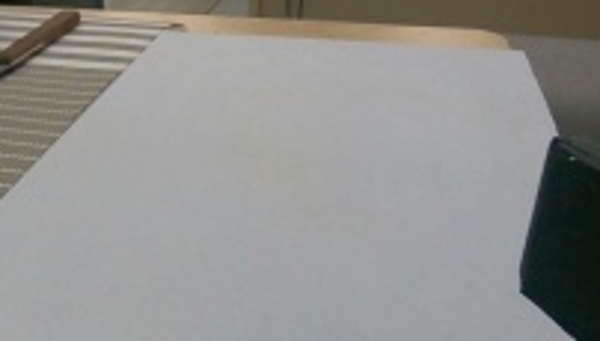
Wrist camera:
Input: What is the distance between the camera and the spot at 120,137?
Output: Estimated at 31.6 cm.
Input: Range to the spot at 132,22?
Output: I'd estimate 47.4 cm.
Input: distance from camera to the spot at 150,93?
Output: About 36.4 cm from the camera.
Input: how far is the spot at 515,90 from the spot at 447,51 in real life
Output: Somewhere around 6.3 cm.
